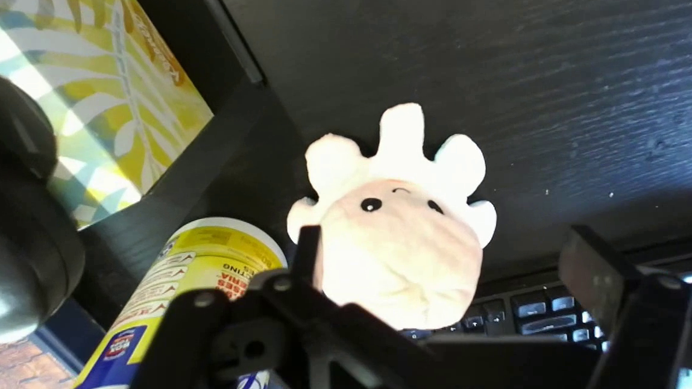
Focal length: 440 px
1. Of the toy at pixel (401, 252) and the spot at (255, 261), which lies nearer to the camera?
The toy at pixel (401, 252) is in front.
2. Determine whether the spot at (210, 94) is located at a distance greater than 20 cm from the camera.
Yes
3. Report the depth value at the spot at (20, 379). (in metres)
It's 0.489 m away.
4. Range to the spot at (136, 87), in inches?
Estimated at 9.3 in.
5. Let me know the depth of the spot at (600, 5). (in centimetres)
About 29.1 cm from the camera.
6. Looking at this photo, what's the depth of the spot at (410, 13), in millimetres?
About 295 mm from the camera.
